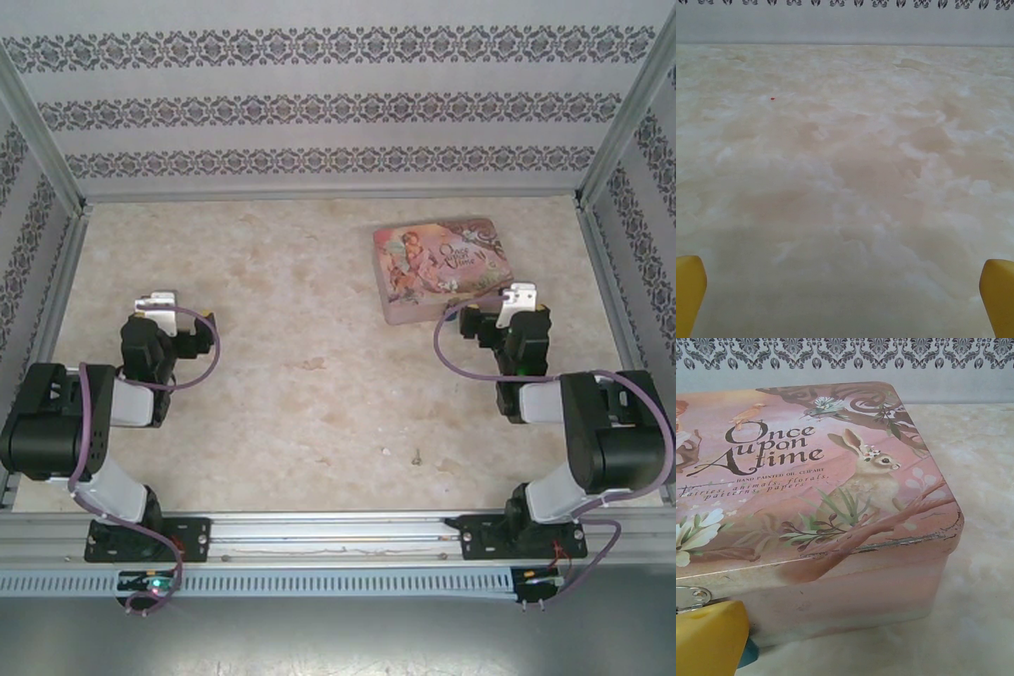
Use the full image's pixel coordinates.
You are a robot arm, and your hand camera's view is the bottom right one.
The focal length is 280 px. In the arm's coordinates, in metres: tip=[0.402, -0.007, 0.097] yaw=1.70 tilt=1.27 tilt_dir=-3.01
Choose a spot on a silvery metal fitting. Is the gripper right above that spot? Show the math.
Silvery metal fitting: pixel (683, 597)
Where the gripper would land: (885, 615)
Gap right in the picture ≈ -0.081 m
Gap up in the picture ≈ 0.013 m
Picture right, in the arm's axes = (cos(yaw), sin(yaw)) = (cos(1.70), sin(1.70)) = (-0.129, 0.992)
Picture up, in the arm's axes = (-sin(yaw), cos(yaw)) = (-0.992, -0.129)
Move = gap right · picture right + gap up · picture up = -0.081 · (-0.129, 0.992) + 0.013 · (-0.992, -0.129) = (-0.002, -0.082) m
New position = tip + move = (0.402, -0.007) + (-0.002, -0.082) = (0.400, -0.089) m
Distance to move = √((-0.002)² + (-0.082)²) = 0.082 m
Lined up (within 0.02 m)? 0.082 ≥ 0.02, so no
